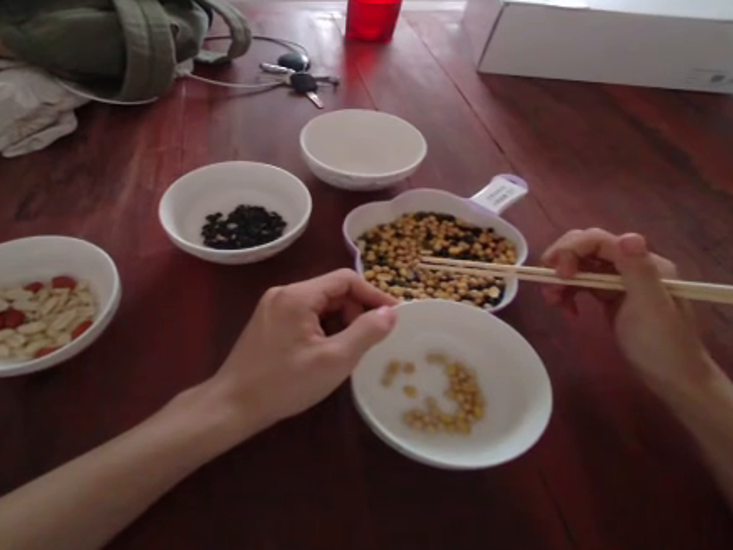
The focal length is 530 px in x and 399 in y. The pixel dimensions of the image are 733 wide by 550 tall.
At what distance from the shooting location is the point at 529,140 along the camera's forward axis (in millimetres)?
586

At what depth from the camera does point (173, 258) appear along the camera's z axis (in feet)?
1.48

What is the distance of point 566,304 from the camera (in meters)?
0.42

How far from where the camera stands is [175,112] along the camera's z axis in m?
0.54

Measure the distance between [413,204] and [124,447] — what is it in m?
0.31

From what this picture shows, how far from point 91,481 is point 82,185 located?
12.56 inches

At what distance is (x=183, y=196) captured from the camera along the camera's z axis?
413 millimetres

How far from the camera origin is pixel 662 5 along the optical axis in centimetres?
58.8

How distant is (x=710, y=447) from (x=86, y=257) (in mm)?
424

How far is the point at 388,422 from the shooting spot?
39.1 centimetres

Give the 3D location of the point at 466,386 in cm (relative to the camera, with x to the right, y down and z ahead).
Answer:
(6.4, 9.1, 41.1)

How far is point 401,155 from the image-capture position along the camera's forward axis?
1.550ft

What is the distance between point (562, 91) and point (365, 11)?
29.9 cm

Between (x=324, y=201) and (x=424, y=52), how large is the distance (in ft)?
1.23

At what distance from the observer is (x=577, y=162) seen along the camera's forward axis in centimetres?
57.3

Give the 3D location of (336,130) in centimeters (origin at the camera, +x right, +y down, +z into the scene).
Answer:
(-2.6, -17.6, 47.4)

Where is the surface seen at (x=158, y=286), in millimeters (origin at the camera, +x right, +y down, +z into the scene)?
(-166, 12, 434)
